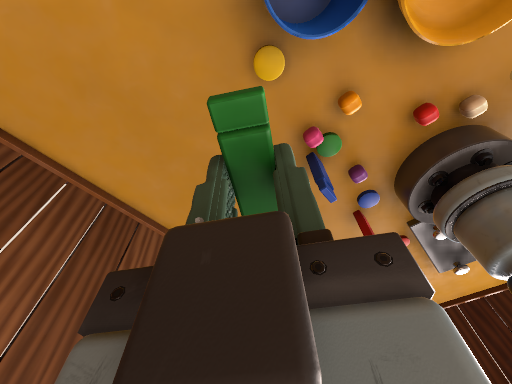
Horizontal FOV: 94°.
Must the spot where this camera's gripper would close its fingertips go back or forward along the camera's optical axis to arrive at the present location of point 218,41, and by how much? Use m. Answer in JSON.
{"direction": "forward", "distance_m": 0.107}

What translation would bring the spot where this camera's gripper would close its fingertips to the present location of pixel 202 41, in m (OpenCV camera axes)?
(-0.058, -0.151, 0.106)

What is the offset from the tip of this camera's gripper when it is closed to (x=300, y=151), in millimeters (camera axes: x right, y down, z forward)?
(68, -44, 198)

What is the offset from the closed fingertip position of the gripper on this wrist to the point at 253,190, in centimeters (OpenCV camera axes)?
(0.0, 1.5, -0.5)

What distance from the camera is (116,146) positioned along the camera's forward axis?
342 mm

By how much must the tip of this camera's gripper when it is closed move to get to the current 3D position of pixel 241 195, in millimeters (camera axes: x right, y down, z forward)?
(-8, 19, -3)

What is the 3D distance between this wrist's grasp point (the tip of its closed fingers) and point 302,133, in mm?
203

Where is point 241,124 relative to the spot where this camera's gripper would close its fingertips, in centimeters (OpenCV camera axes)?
(-0.6, -2.0, -3.1)

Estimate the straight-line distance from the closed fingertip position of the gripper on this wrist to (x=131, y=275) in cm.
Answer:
9.9

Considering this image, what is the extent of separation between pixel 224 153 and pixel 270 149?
0.086 feet

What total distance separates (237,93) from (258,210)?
3.04 inches

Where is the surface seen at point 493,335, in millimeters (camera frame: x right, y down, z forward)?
(1554, 939, 1553)

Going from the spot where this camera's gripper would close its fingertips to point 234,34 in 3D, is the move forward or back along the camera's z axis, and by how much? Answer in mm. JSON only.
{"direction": "forward", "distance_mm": 103}

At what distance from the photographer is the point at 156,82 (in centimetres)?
28.9

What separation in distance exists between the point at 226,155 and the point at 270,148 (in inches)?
1.00

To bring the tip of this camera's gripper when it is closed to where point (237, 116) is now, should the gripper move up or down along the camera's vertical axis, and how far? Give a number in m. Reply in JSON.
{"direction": "up", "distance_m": 0.023}

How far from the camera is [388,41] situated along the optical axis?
0.27 meters

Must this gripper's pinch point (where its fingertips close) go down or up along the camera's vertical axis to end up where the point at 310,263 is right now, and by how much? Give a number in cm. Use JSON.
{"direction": "down", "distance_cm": 3.7}

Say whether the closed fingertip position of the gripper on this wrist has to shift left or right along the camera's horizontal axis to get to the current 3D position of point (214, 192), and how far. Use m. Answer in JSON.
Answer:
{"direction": "left", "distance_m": 0.019}

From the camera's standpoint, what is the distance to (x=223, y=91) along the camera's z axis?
0.30 metres
